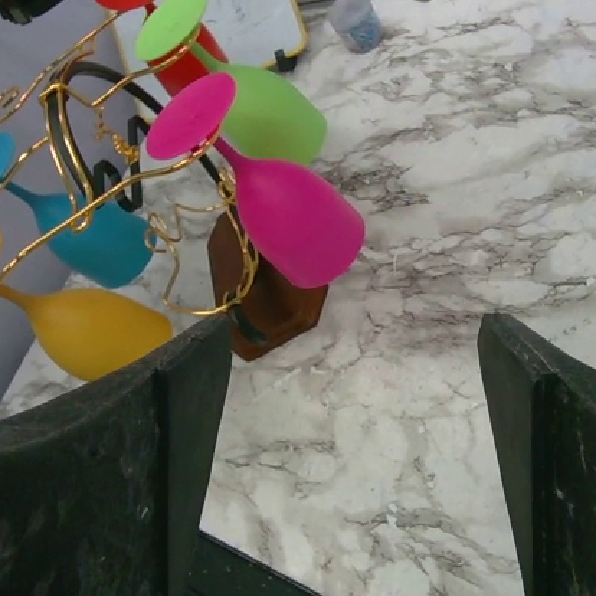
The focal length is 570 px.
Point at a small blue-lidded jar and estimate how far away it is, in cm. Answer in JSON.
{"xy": [351, 16], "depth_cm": 73.3}
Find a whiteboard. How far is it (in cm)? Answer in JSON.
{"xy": [252, 16], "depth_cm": 80.5}
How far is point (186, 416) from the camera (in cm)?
11.1
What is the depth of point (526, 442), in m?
0.107
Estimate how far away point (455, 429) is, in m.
0.478
